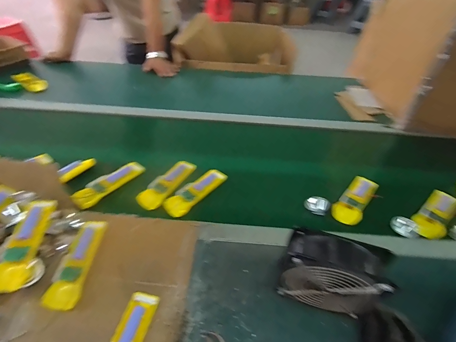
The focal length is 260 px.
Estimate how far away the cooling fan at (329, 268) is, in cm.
42.1
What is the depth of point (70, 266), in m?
0.459
